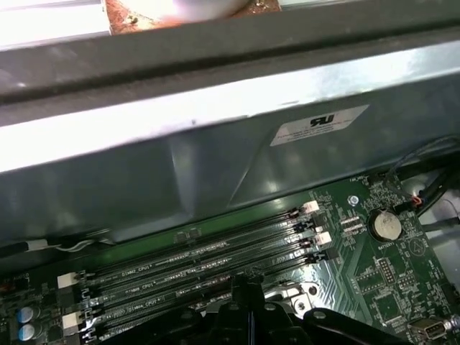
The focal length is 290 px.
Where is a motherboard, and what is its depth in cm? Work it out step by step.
Position in the image: (343, 241)
Edges: (66, 260), (437, 259)
Size in the image = sqrt((437 - 66)**2 + (260 - 259)**2) = 371 px
Actual size ~ 24.8 cm
Depth = focal length * actual size / size in the image = 290 * 24.8 / 371 = 19.4 cm
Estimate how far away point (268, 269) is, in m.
0.182
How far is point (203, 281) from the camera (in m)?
0.176
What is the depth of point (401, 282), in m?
0.192
